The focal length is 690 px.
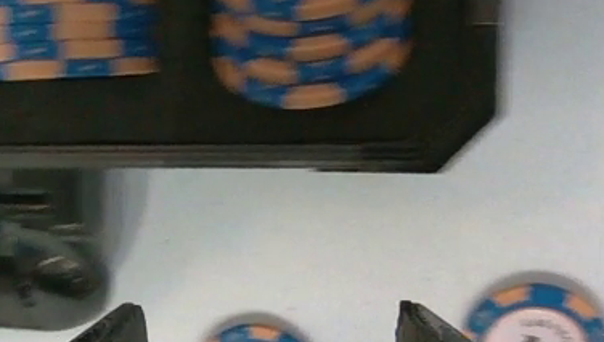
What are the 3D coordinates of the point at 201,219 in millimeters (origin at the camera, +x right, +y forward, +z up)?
(-29, 201, -14)

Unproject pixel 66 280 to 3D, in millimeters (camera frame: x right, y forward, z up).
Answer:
(-63, 180, -29)

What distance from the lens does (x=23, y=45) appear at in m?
0.129

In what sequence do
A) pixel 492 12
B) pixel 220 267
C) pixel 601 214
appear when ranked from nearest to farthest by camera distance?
1. pixel 492 12
2. pixel 601 214
3. pixel 220 267

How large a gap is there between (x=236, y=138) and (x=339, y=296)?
0.243ft

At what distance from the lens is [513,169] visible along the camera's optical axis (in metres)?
0.184

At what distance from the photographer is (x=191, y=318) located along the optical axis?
20.6cm

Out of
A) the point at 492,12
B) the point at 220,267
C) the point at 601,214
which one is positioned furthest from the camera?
the point at 220,267

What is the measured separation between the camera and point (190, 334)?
20.6 centimetres

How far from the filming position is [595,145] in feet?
0.590

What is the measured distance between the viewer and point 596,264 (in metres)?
0.184

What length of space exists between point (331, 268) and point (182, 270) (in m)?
0.045

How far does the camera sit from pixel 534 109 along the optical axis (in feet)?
0.594

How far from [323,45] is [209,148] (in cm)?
3.2

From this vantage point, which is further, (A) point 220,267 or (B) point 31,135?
(A) point 220,267

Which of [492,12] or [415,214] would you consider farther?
[415,214]

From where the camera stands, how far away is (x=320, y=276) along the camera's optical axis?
0.197 meters

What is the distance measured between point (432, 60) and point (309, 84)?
0.079ft

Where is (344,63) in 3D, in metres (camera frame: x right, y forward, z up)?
(0.008, 0.130, 0.019)

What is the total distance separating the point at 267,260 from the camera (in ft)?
0.652

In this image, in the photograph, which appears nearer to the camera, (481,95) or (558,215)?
(481,95)

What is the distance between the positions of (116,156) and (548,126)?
0.356ft

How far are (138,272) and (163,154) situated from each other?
0.075 metres
